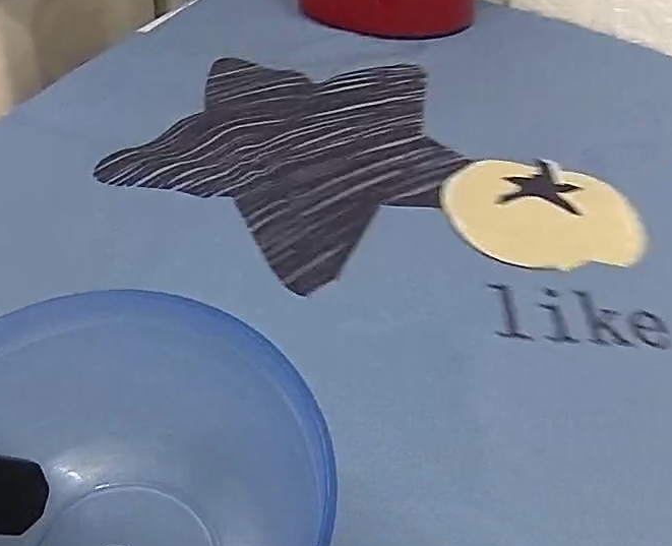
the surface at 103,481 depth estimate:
6 in.
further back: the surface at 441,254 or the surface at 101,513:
The surface at 441,254.
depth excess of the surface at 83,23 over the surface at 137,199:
10 in.
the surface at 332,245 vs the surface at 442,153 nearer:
The surface at 332,245.
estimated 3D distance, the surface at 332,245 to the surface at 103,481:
8 in.
